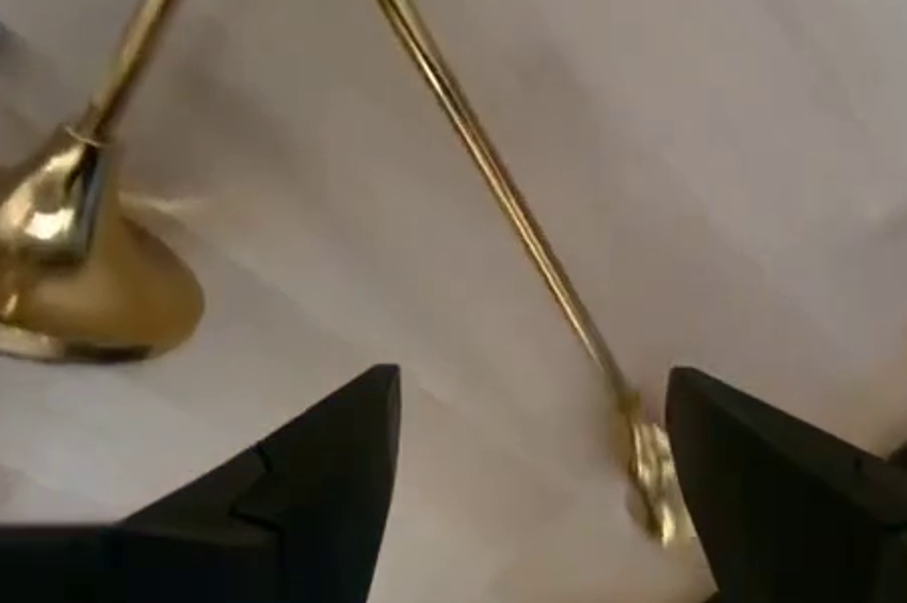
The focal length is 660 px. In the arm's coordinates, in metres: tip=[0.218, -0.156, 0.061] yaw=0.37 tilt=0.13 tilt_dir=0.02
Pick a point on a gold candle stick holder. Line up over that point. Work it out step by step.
Gold candle stick holder: at (29, 264)
Where the gripper would land: (486, 247)
Gap right in the image ≈ -0.105 m
Gap up in the image ≈ 0.008 m (as if seen from straight overhead; perspective puts the point's pixel below the landing spot)
Image right, in the arm's axes = (cos(yaw), sin(yaw)) = (cos(0.37), sin(0.37)) = (0.932, 0.362)
Image up, in the arm's axes = (-sin(yaw), cos(yaw)) = (-0.362, 0.932)
Move = gap right * image right + gap up * image up = -0.105 * (0.932, 0.362) + 0.008 * (-0.362, 0.932) = (-0.101, -0.031) m
New position = tip + move = (0.218, -0.156) + (-0.101, -0.031) = (0.117, -0.187) m
Length of the move = sqrt((-0.101)^2 + (-0.031)^2) = 0.106 m
Already lined up (within 0.02 m)? 0.106 >= 0.02, so no
